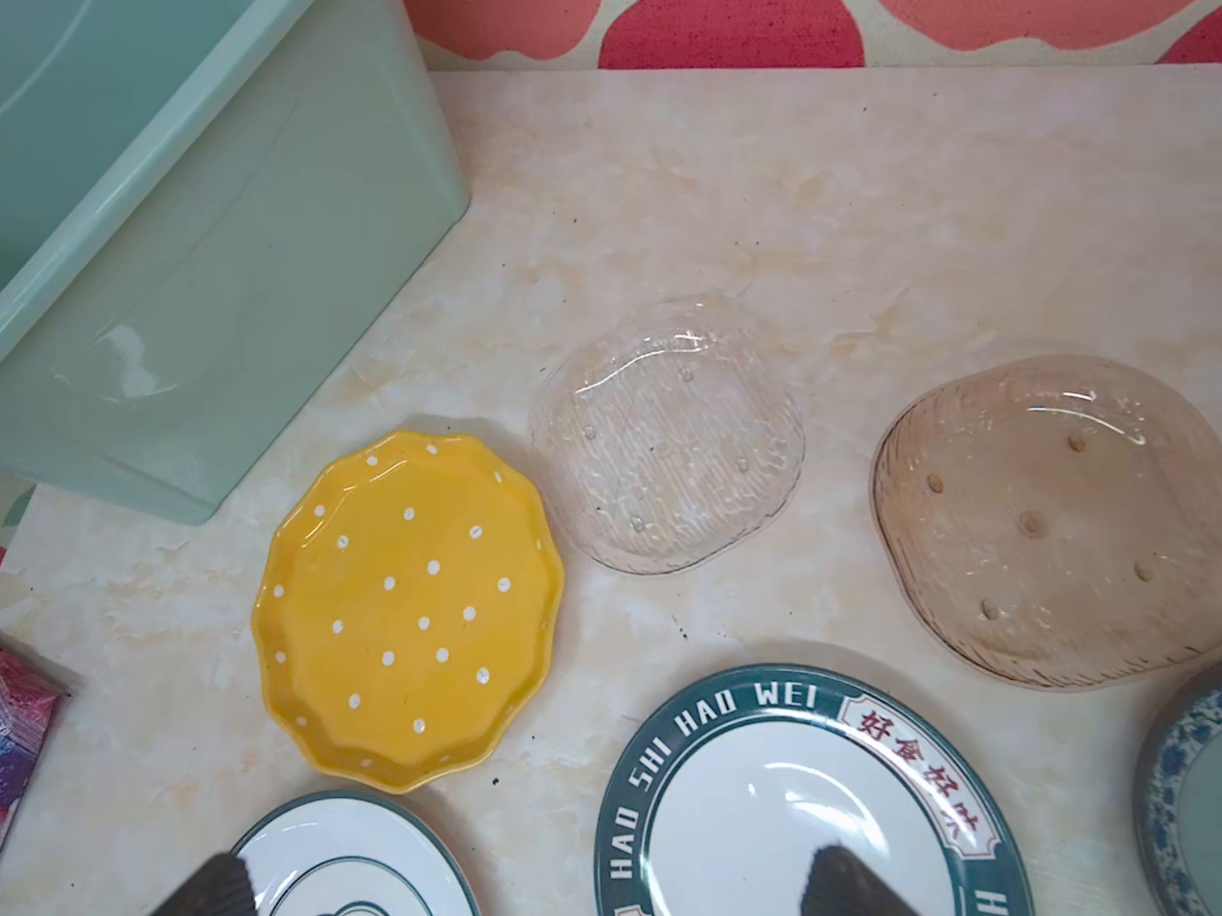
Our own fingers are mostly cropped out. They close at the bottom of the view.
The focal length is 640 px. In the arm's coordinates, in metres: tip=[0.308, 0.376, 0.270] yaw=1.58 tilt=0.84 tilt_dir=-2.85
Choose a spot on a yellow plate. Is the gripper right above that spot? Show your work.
Yellow plate: at (407, 612)
Spot straight below the gripper: (670, 790)
Gap right in the picture ~ -0.147 m
Gap up in the picture ~ 0.092 m
Picture right, in the arm's axes = (cos(yaw), sin(yaw)) = (cos(1.58), sin(1.58)) = (-0.009, 1.000)
Picture up, in the arm's axes = (-sin(yaw), cos(yaw)) = (-1.000, -0.009)
Move = gap right * picture right + gap up * picture up = -0.147 * (-0.009, 1.000) + 0.092 * (-1.000, -0.009) = (-0.091, -0.148) m
New position = tip + move = (0.308, 0.376) + (-0.091, -0.148) = (0.217, 0.228) m
Distance to move = sqrt((-0.091)**2 + (-0.148)**2) = 0.174 m
Lined up (within 0.02 m)? 0.174 >= 0.02, so no
